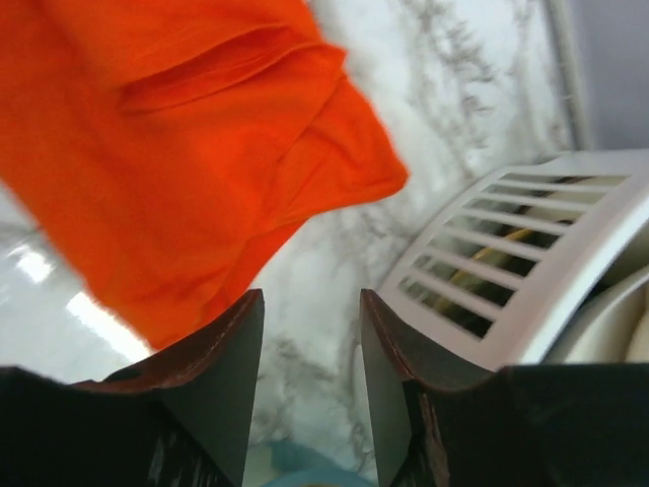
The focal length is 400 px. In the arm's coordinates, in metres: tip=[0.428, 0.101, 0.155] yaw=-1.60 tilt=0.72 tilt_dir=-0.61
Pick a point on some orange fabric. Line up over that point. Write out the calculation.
Orange fabric: pixel (176, 132)
Going straight down, the gripper lands at: (232, 227)
Offset right in the picture ≈ -0.028 m
Offset up in the picture ≈ 0.060 m
Picture right, in the arm's axes = (cos(yaw), sin(yaw)) = (cos(-1.60), sin(-1.60)) = (-0.029, -1.000)
Picture up, in the arm's axes = (-sin(yaw), cos(yaw)) = (1.000, -0.029)
Move = offset right × picture right + offset up × picture up = -0.028 × (-0.029, -1.000) + 0.060 × (1.000, -0.029) = (0.061, 0.026) m
New position = tip + move = (0.428, 0.101) + (0.061, 0.026) = (0.489, 0.127) m
Length of the move = √(0.061² + 0.026²) = 0.066 m
Lined up before the move (within 0.02 m)? 0.066 ≥ 0.02, so no
